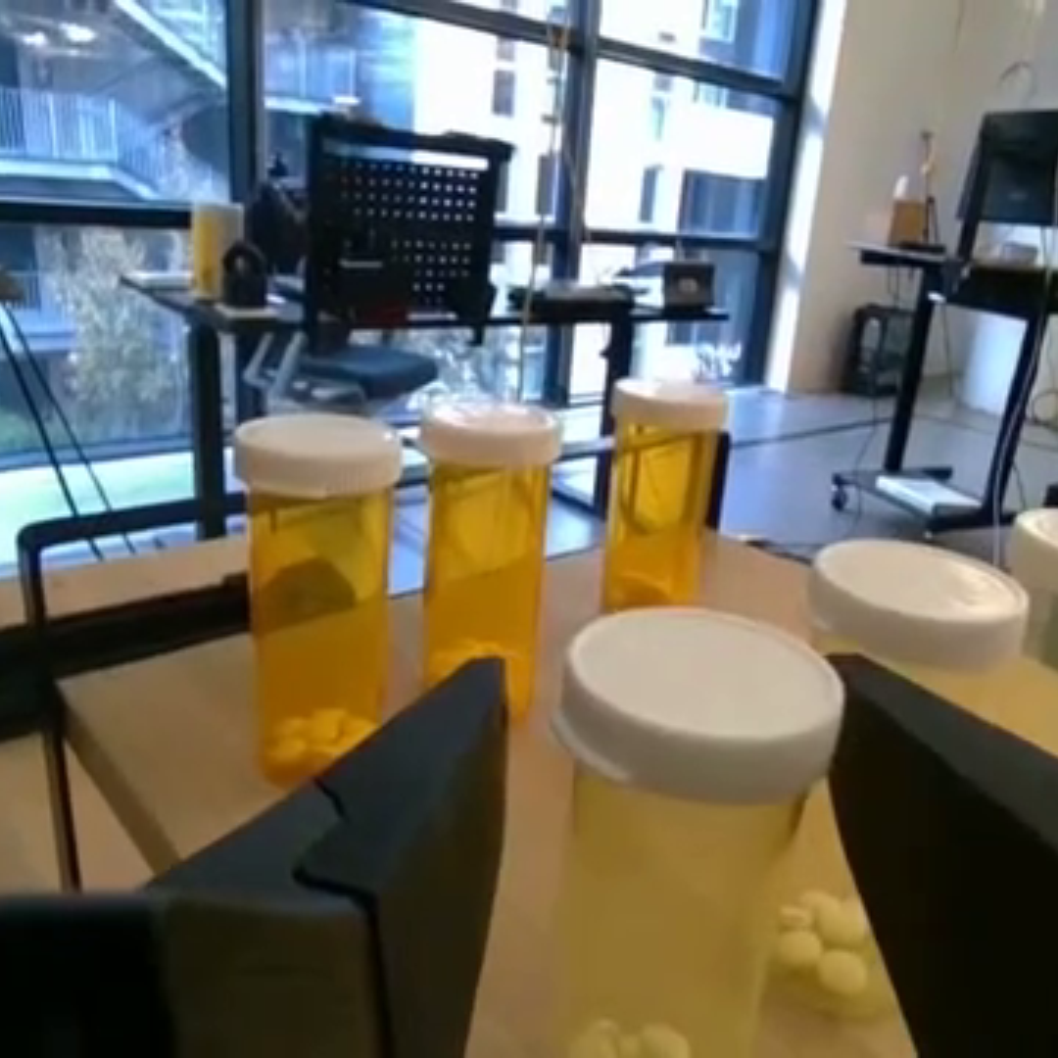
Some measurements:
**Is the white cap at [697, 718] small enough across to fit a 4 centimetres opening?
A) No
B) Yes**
B

